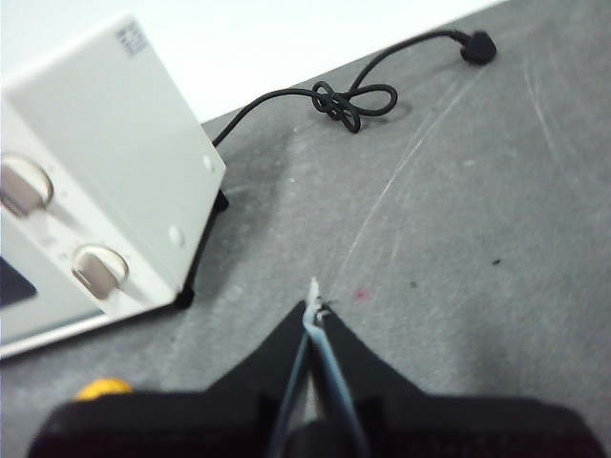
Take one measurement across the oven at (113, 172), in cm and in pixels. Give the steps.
Real span ~ 24.4 cm
Edges: (113, 20), (113, 322)
Apparent span = 322 - 20 = 302 px
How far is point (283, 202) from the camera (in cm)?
43.5
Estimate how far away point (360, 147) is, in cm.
45.9
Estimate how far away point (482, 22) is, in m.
0.591
